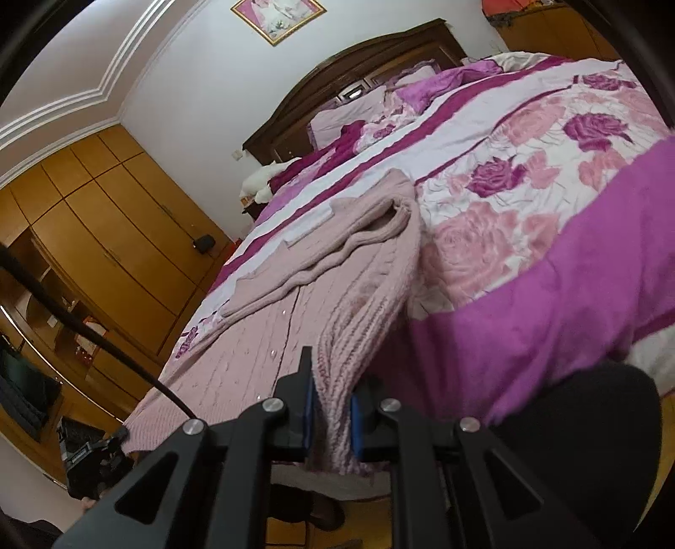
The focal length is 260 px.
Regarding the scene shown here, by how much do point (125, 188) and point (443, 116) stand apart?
8.274 feet

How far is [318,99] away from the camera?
160.2 cm

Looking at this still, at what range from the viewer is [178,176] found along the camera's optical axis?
7.304ft

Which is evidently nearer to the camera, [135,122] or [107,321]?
[107,321]

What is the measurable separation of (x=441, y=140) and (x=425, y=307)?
0.368 metres

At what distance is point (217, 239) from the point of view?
8.172 ft

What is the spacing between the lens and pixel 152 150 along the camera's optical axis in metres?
2.020

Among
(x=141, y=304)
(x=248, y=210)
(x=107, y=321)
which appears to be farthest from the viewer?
(x=248, y=210)

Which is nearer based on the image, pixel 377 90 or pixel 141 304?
pixel 377 90

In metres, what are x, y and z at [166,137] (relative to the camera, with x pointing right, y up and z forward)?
(-1.620, 1.549, 1.921)

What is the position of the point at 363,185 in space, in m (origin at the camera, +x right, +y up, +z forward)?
(0.081, 0.219, 0.510)

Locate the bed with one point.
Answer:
(549,262)

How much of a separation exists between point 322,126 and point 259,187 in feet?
2.321

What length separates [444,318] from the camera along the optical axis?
194 mm

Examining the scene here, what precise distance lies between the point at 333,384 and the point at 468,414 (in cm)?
12.9

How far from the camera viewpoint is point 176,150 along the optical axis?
6.644 ft

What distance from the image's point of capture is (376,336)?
0.369ft

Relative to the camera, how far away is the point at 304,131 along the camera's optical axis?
5.734 feet
